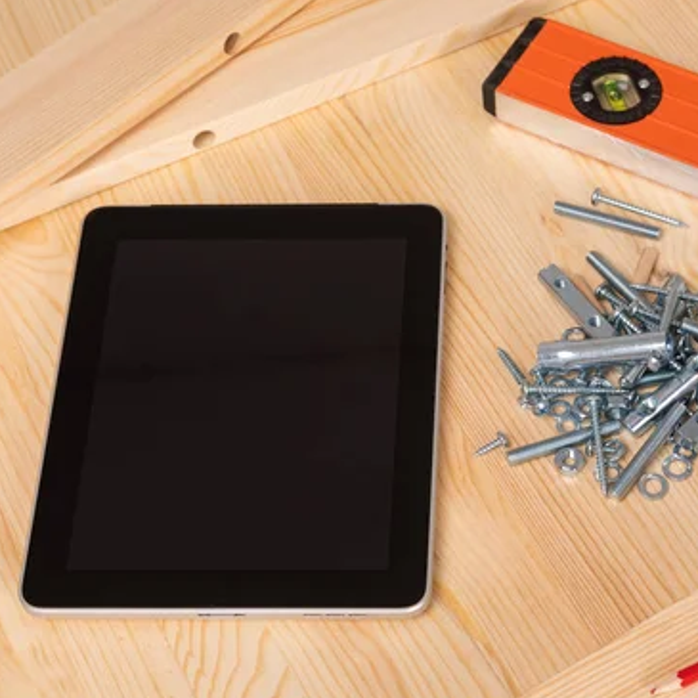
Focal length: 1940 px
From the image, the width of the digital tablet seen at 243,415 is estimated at 8 in.
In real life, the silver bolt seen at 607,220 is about 2 in long.
